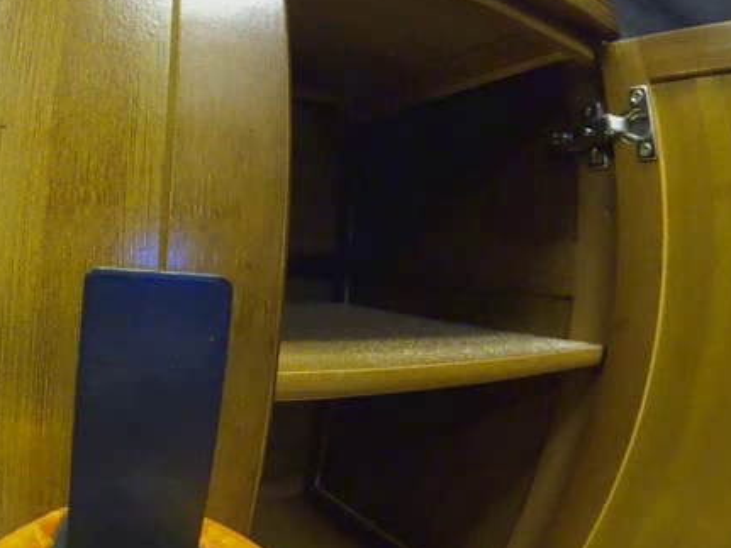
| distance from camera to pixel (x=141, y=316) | 9.5 centimeters |
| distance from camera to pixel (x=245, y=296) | 14.3 centimeters |
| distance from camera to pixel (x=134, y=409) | 9.5 centimeters |
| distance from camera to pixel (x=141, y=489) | 9.4 centimeters |
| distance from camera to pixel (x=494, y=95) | 42.6 centimeters |
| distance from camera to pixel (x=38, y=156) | 13.0 centimeters |
